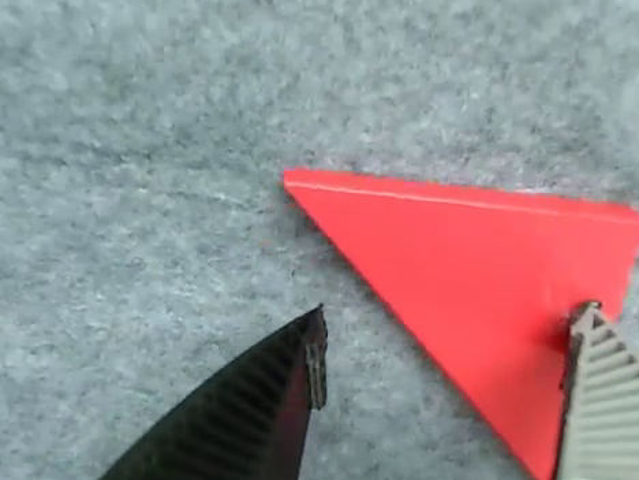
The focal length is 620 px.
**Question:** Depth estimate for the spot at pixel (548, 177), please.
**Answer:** The spot at pixel (548, 177) sits about 11.2 cm away.

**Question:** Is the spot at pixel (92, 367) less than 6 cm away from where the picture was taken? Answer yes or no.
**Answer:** No.

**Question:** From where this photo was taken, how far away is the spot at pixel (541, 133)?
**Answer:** It's about 10.9 cm away.

